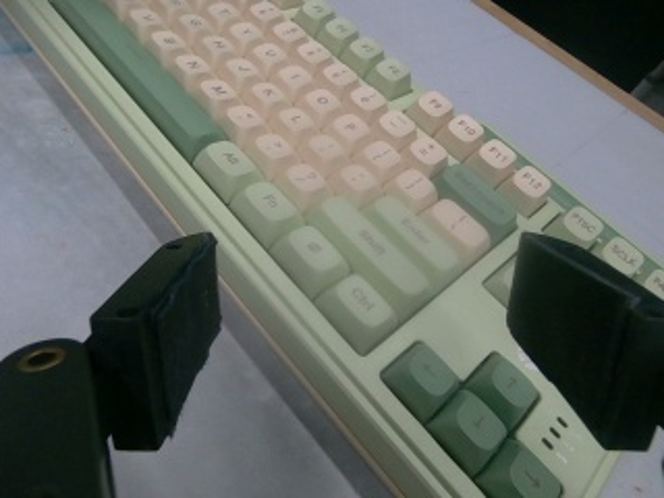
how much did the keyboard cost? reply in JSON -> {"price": null, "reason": "the photo doesn't show what the keyboard cost"}
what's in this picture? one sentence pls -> A gripper's two dark fingers are held over a pastel keyboard on a light grey surface.
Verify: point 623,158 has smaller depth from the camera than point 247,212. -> No
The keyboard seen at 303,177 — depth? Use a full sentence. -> The z-distance from the camera to the keyboard seen at 303,177 is 16.7 cm.
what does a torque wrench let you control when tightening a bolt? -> How much torque is applied
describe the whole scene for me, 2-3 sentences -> A green and cream mechanical-style keyboard lies diagonally across a pale grey surface. Two dark gripper fingers reach in from the left and right edges, over the lower part of the view. The top right corner is dark.
